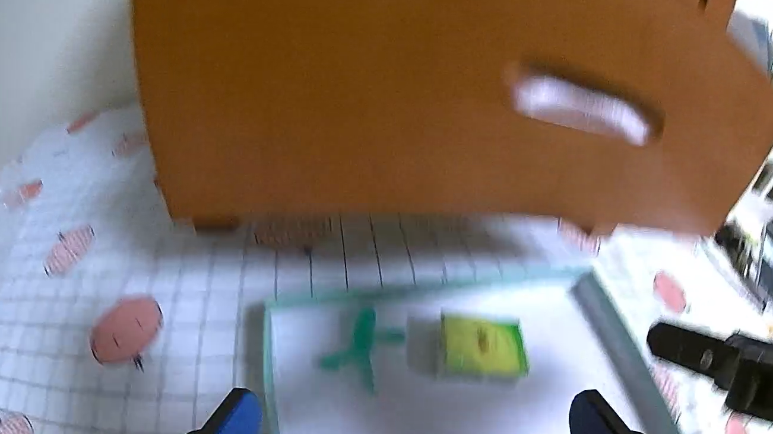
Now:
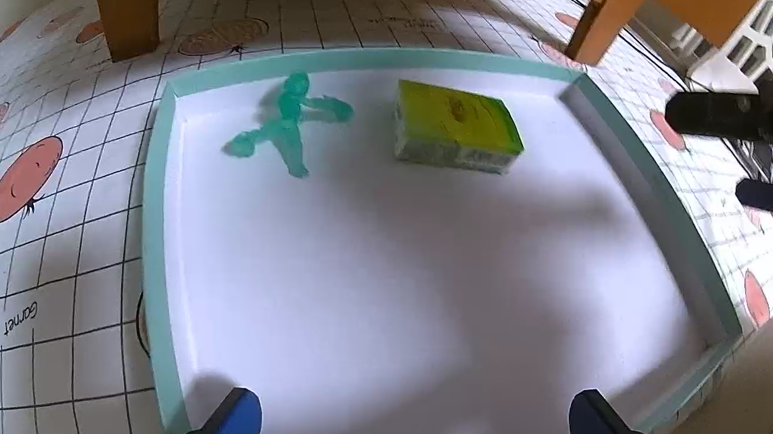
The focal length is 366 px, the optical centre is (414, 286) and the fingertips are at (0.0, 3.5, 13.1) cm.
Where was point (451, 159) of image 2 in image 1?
[476, 379]
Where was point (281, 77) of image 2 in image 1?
[353, 306]
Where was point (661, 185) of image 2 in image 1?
[647, 381]
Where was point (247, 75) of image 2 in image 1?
[327, 303]
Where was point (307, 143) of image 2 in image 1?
[376, 367]
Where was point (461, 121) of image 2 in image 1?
[485, 352]
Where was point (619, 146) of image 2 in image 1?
[614, 340]
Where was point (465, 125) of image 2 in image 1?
[487, 355]
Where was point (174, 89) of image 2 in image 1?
[270, 308]
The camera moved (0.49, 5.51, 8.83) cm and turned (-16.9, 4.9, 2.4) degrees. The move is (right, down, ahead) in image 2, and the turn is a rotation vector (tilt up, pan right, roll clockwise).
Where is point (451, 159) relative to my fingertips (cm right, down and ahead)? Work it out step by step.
Match in image 1: (476, 379)
Lens distortion: too large to triangulate
Estimated depth ~ 18.2 cm
Right of the camera ~ 2.0 cm
Down from the camera ~ -6.7 cm
Offset = (right, down, depth) - fingertips = (2.0, -6.7, 18.2) - (0.0, 3.5, 13.1) = (2.0, -10.2, 5.1) cm
If I closed now, would that point be between the fingertips? no
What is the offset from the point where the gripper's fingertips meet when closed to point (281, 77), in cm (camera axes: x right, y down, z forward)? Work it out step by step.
Match in image 1: (353, 306)
Lens distortion: too large to triangulate
Estimated depth ~ 17.1 cm
Right of the camera ~ -7.4 cm
Down from the camera ~ -11.8 cm
Offset = (right, down, depth) - fingertips = (-7.4, -11.8, 17.1) - (0.0, 3.5, 13.1) = (-7.4, -15.3, 4.0) cm
If I closed now, would that point be between the fingertips? no
